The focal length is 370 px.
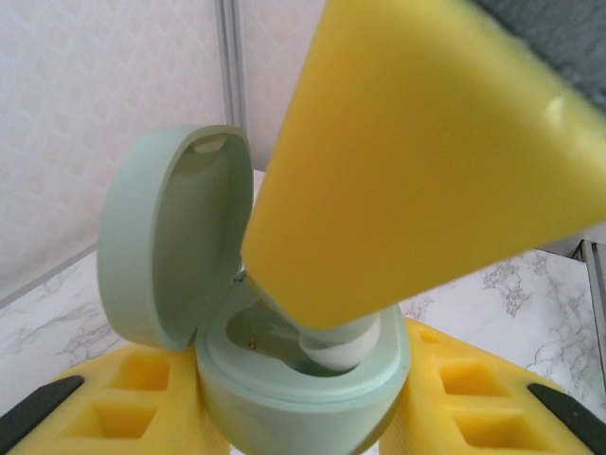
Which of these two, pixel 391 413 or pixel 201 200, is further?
pixel 201 200

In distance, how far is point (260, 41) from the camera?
0.743 m

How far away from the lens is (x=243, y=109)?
2.744ft

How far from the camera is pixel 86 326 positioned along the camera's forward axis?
46.5 cm

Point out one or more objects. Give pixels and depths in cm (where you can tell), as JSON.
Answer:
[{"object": "earbud", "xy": [343, 349], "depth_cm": 5.6}, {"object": "mint green charging case", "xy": [303, 389], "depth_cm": 5.7}, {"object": "lid", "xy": [170, 237]}]

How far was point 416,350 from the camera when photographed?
72mm

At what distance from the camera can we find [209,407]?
0.214 feet

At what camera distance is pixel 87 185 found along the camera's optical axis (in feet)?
1.916

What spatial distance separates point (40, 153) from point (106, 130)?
0.108 meters

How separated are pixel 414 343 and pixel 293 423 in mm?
30

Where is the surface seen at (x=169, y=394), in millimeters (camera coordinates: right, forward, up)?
(-21, 59, -27)

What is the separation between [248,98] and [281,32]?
6.48 inches

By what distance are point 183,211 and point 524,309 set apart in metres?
0.554

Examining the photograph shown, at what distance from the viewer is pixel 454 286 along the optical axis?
0.540 meters

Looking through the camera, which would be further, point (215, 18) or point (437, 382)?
point (215, 18)

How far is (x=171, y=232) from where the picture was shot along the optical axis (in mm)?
77

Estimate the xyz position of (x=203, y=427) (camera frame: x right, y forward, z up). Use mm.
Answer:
(-18, 66, -36)
